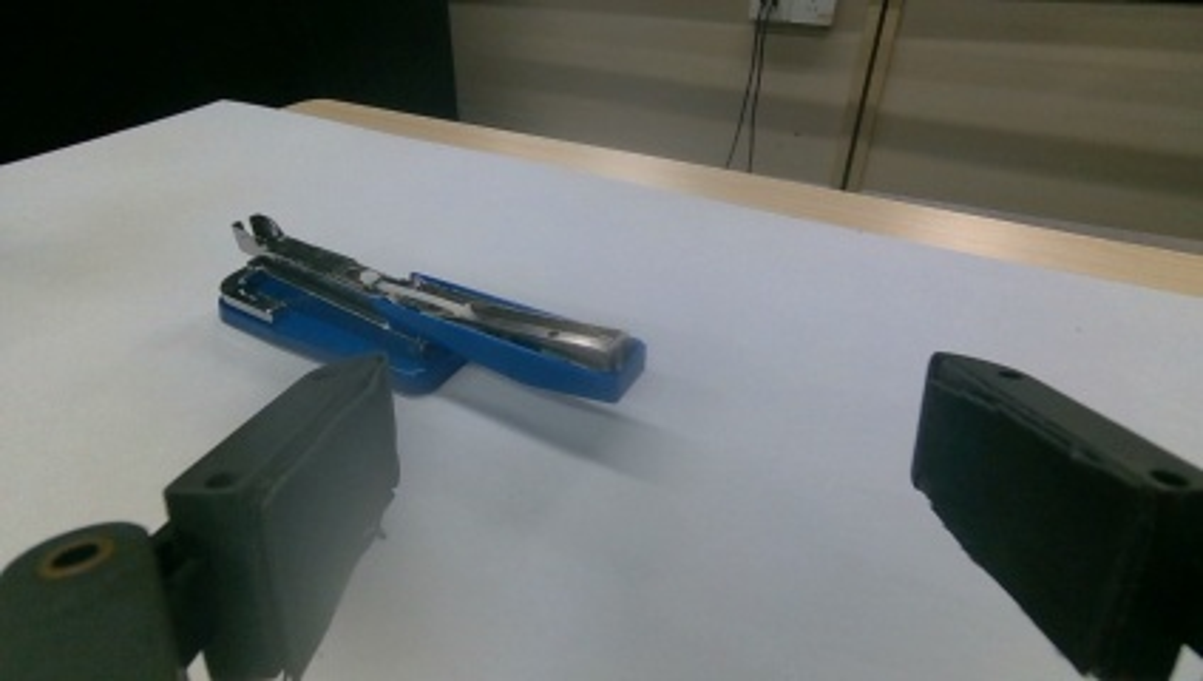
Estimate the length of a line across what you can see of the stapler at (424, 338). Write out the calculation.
Real size: about 4.7 cm
Edges: (407, 393), (442, 283)
Apparent size = sqrt((442 - 407)^2 + (393 - 283)^2) = 115 px
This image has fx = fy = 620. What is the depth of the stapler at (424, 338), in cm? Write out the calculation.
Distance = focal length * real size / apparent size = 620 * 4.7 / 115 = 25.3 cm
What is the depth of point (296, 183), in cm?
42.5
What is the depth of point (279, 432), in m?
0.072
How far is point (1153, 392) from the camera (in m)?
0.237
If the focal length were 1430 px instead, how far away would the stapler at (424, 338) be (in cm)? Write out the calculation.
Distance = focal length * real size / apparent size = 1430 * 4.7 / 115 = 58.4 cm
